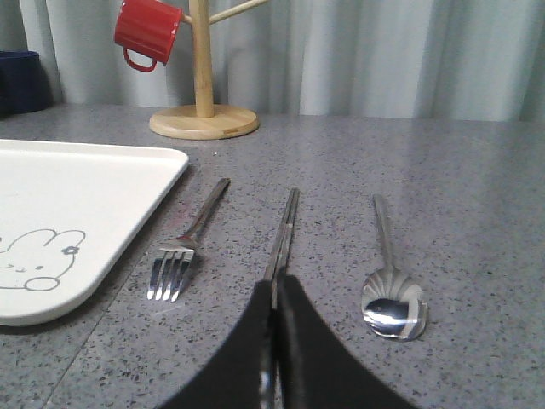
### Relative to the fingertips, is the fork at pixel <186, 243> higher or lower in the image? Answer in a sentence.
The fork at pixel <186, 243> is higher in the image.

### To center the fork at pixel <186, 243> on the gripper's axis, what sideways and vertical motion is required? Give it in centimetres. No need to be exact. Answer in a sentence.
It's 6 centimeters left and 7 centimeters down in the gripper's frame.

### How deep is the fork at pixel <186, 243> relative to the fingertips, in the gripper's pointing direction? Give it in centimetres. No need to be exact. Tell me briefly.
Roughly 17 centimeters ahead of the tips.

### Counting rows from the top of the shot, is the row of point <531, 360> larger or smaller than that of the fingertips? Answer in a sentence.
The row number is larger for point <531, 360>.

